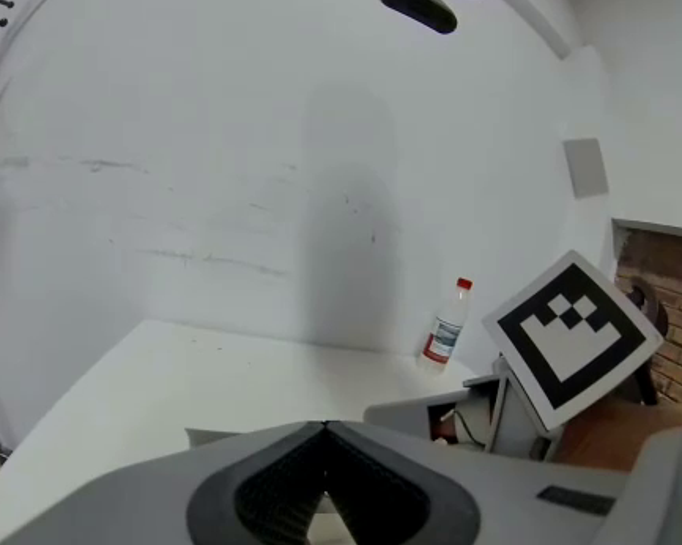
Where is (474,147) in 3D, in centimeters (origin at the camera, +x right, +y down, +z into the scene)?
(36.3, -34.5, 57.5)

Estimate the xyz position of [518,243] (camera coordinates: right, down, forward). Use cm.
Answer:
(57.5, -10.4, 68.1)

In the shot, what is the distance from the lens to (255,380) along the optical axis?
1.079 feet

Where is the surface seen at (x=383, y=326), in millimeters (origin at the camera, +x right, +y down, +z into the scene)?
(105, 131, 565)

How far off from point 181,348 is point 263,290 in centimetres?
19.2

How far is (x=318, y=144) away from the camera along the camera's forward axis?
0.458 m

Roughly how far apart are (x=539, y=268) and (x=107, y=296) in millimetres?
1266

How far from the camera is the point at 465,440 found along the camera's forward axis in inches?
4.27

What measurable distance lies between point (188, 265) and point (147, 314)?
14.0 cm

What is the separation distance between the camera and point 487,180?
60.3 centimetres

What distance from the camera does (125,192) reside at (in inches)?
13.91

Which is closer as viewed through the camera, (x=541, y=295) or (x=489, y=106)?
(x=541, y=295)

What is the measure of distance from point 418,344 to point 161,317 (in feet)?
2.031

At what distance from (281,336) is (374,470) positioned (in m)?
0.453

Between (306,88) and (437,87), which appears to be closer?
(306,88)

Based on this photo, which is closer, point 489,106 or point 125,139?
point 125,139

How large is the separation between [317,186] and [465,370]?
1.980 ft

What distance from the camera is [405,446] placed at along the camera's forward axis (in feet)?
0.246

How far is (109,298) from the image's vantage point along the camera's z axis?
364 mm

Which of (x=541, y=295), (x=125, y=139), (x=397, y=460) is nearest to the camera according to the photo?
(x=397, y=460)

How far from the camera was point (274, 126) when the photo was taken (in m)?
0.427

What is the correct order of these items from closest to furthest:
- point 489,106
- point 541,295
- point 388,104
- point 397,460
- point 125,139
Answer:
1. point 397,460
2. point 541,295
3. point 125,139
4. point 388,104
5. point 489,106

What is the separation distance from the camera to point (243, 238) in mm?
441
